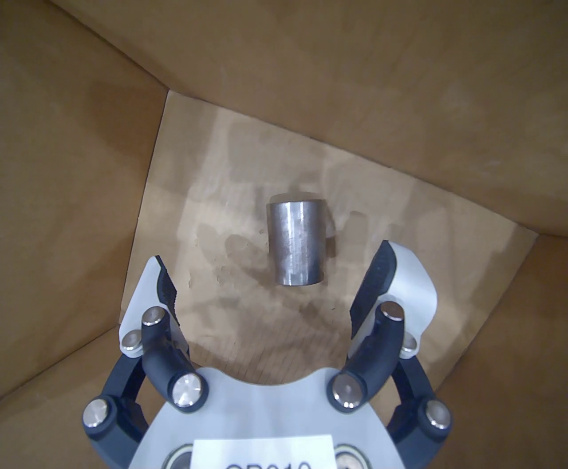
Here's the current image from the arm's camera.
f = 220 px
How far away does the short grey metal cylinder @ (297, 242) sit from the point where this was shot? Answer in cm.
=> Somewhere near 13.3cm.
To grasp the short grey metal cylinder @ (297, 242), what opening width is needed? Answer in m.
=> roughly 0.036m
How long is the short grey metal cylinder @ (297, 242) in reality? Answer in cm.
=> I'd put the short grey metal cylinder @ (297, 242) at 5.3cm.
